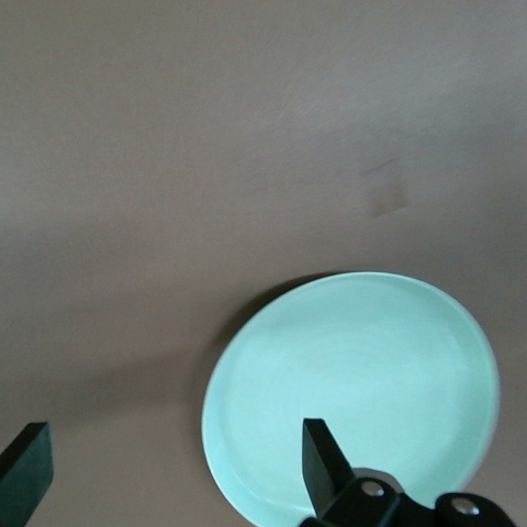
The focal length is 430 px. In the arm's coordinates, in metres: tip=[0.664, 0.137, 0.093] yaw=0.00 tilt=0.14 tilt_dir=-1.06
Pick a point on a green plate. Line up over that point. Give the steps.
Green plate: at (368, 379)
Going straight down, the gripper lands at: (177, 339)
Gap right in the picture ≈ 0.121 m
Gap up in the picture ≈ -0.034 m
Picture right, in the arm's axes = (cos(yaw), sin(yaw)) = (cos(0.00), sin(0.00)) = (1.000, 0.000)
Picture up, in the arm's axes = (-sin(yaw), cos(yaw)) = (0.000, 1.000)
Move = gap right · picture right + gap up · picture up = 0.121 · (1.000, 0.000) + (-0.034) · (0.000, 1.000) = (0.121, -0.034) m
Goal = tip + move = (0.664, 0.137) + (0.121, -0.034) = (0.785, 0.103) m
Distance to move = √(0.121² + (-0.034)²) = 0.126 m
Lined up before moving (within 0.02 m)? 0.126 ≥ 0.02, so no
